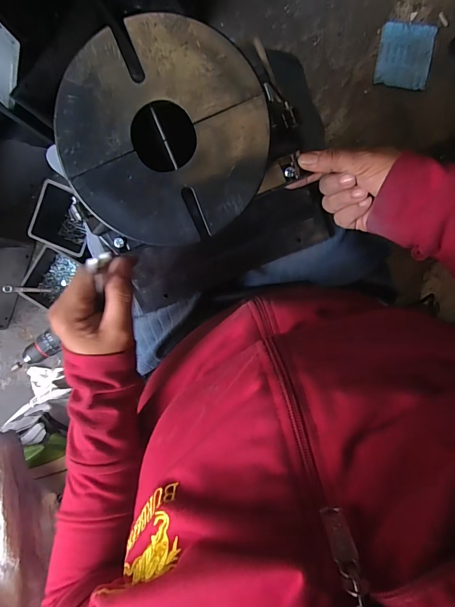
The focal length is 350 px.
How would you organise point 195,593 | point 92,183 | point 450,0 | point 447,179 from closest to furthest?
point 195,593 < point 92,183 < point 447,179 < point 450,0

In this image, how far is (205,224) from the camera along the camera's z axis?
207 mm

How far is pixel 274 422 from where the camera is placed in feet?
0.649

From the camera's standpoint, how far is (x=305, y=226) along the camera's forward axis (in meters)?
0.412

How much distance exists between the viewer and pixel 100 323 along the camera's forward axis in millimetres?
300

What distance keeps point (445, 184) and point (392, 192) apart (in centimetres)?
4.0

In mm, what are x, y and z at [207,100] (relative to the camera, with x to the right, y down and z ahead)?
(-11, -110, 191)

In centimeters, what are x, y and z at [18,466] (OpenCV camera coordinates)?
(-25.4, 19.8, 43.0)

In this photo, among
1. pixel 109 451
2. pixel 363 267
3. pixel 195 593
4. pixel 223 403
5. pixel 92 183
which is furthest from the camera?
pixel 363 267

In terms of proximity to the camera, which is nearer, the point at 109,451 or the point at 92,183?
the point at 92,183

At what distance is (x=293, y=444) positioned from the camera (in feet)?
0.632

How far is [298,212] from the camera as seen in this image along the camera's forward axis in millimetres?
402

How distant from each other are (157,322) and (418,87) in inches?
32.40

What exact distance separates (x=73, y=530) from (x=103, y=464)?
65 mm

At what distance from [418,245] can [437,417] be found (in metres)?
0.190

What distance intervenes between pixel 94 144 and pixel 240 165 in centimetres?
8.2

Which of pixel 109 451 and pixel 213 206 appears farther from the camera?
pixel 109 451

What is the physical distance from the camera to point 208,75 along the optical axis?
0.188 metres

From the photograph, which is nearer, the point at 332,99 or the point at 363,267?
the point at 363,267

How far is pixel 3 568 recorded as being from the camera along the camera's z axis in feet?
1.181

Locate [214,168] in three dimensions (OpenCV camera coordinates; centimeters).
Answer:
(-0.7, -7.6, 20.0)

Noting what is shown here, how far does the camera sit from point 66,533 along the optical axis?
0.323 m

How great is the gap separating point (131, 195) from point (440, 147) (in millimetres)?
914
